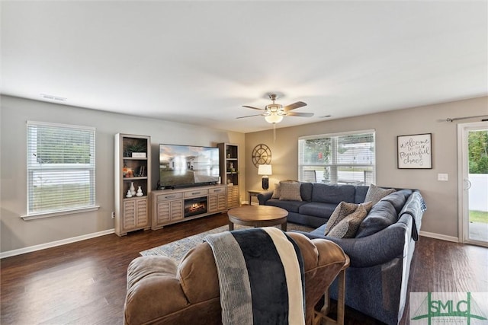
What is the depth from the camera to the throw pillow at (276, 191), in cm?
494.9
